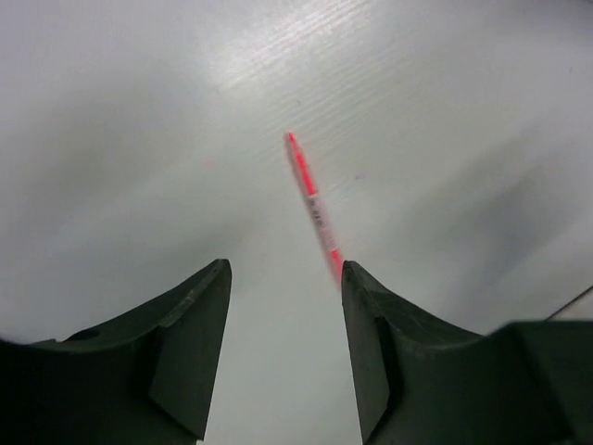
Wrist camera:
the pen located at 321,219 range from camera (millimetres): 271
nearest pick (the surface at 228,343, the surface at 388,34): surface at 388,34
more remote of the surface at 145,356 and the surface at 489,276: surface at 489,276
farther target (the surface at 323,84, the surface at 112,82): surface at 323,84
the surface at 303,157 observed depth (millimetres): 252
